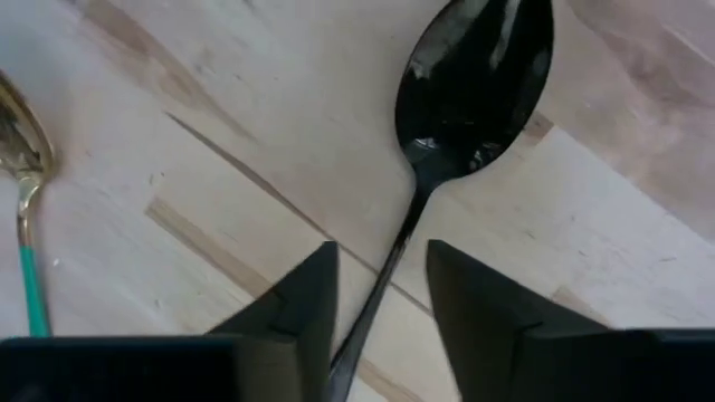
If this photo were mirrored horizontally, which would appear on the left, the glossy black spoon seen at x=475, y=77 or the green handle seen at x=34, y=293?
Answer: The glossy black spoon.
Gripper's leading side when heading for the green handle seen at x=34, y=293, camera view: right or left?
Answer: Left.
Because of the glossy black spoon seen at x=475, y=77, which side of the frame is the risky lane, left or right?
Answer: Right.
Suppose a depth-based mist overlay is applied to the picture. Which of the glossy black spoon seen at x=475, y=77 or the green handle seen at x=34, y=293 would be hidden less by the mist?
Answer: The glossy black spoon.
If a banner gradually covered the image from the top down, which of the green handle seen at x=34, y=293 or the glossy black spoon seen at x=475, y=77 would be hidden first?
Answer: The glossy black spoon.
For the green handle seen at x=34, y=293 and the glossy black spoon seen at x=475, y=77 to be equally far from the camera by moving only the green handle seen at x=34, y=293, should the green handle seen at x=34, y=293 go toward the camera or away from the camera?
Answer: Toward the camera.
